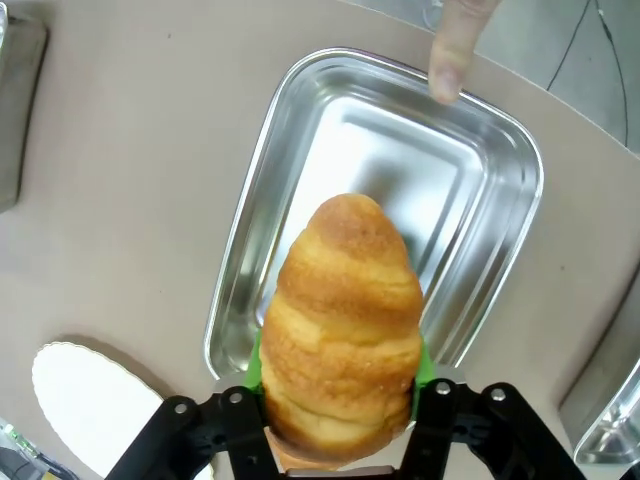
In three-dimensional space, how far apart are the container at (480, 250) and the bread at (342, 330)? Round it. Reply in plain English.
My estimate is 12 centimetres.
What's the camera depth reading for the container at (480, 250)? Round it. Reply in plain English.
Roughly 18 centimetres from the viewpoint.
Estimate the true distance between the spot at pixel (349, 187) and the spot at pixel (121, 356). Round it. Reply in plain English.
Around 23 centimetres.
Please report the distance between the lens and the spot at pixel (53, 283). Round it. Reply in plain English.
Roughly 25 centimetres from the viewpoint.
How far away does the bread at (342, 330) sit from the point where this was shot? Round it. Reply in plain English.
About 10 centimetres.
